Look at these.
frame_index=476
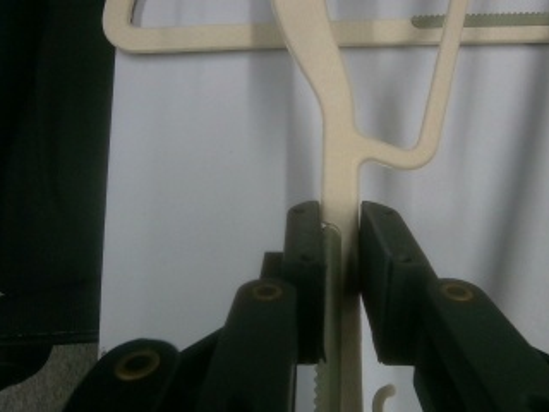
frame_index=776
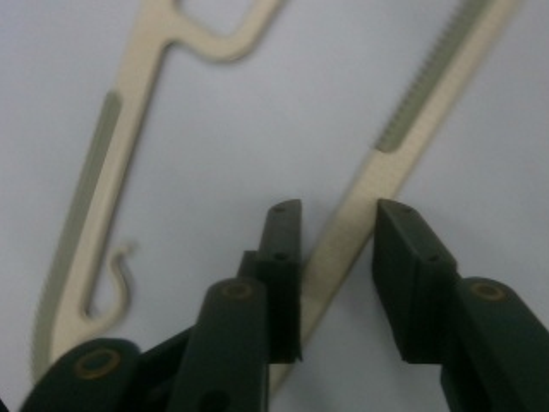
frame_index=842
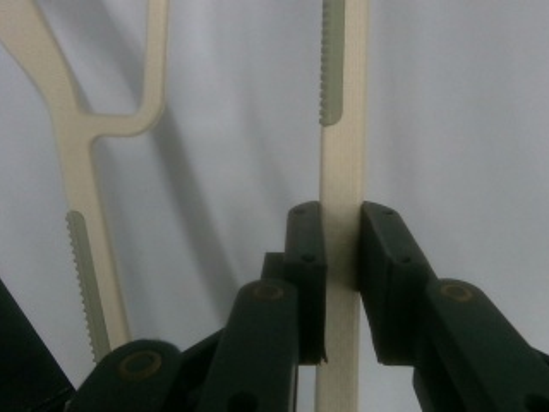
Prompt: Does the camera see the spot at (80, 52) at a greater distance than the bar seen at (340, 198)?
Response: Yes

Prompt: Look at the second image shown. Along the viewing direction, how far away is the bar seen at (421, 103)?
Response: Roughly 11 centimeters.

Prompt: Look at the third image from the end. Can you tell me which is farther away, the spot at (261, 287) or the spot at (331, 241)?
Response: The spot at (331, 241) is the farther one.

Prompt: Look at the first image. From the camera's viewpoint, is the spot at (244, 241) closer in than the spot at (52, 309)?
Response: Yes

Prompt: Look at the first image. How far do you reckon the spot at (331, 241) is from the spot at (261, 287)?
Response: Approximately 3 centimeters.

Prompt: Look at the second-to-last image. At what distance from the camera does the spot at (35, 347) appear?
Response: Approximately 11 centimeters.

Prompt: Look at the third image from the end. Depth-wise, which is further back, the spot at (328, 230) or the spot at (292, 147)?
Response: The spot at (292, 147) is the more distant one.

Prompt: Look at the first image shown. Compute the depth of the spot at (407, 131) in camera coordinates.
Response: Estimated at 15 centimeters.

